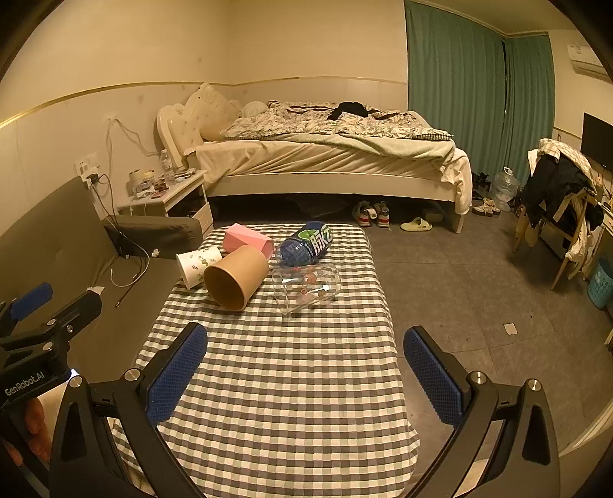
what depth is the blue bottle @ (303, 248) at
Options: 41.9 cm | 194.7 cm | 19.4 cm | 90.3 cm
41.9 cm
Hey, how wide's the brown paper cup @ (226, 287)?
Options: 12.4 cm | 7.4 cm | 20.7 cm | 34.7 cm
7.4 cm
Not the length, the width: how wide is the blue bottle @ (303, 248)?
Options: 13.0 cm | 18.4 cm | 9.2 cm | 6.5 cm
6.5 cm
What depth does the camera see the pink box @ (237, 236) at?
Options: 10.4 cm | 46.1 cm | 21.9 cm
46.1 cm
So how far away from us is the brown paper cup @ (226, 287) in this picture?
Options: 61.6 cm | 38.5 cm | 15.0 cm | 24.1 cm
38.5 cm
